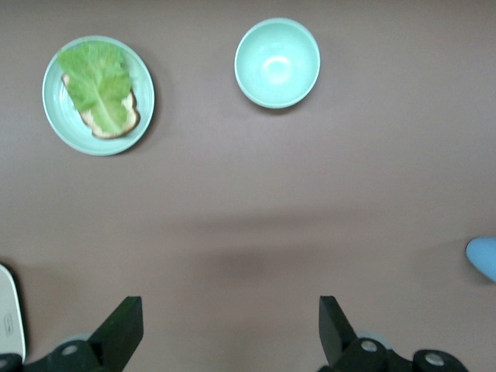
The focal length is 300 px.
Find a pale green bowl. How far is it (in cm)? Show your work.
Location: (277, 54)
Edges: (277, 18), (277, 108)
Size in pixels = 108 - 18 = 90 px
Physical size ≈ 14.2 cm
Distance = focal length · physical size / size in pixels = 300 · 14.2 / 90 = 47.3 cm
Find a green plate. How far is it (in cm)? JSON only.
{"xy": [67, 124], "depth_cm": 53.7}
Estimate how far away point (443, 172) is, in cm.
53.2
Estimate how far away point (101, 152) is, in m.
0.532
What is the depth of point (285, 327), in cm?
58.2
